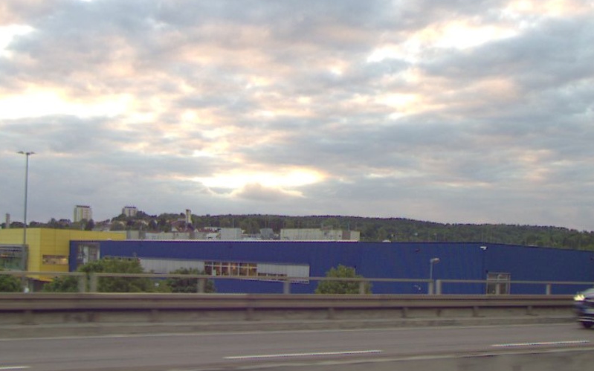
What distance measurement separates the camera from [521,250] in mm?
79089

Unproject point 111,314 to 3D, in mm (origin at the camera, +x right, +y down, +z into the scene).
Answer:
(-3875, 2546, 14886)

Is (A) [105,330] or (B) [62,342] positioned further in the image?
(A) [105,330]

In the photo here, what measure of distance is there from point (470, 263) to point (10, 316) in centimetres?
6623

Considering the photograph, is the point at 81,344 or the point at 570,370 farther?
the point at 81,344

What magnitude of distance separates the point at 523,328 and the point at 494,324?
109cm

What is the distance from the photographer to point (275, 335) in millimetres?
15091

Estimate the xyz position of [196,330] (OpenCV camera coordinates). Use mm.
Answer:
(-2149, 2941, 15236)

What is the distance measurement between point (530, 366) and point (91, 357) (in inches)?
241

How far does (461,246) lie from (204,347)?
6714 centimetres

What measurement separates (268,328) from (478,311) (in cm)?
750

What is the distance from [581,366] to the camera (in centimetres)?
839

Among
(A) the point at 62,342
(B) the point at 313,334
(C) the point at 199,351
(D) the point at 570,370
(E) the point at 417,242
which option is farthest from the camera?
(E) the point at 417,242

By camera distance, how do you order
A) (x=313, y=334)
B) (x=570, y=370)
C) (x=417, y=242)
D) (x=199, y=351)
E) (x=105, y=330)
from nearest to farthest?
1. (x=570, y=370)
2. (x=199, y=351)
3. (x=105, y=330)
4. (x=313, y=334)
5. (x=417, y=242)

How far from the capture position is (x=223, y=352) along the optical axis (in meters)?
11.6

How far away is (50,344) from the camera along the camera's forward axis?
1202 centimetres

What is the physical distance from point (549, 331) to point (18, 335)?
40.8 ft

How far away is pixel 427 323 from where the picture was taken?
19.0m

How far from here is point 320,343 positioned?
13559mm

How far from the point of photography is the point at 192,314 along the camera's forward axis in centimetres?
1593

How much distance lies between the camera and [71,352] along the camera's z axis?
35.2ft

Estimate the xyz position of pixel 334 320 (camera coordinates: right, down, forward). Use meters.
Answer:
(0.89, 3.11, 17.49)
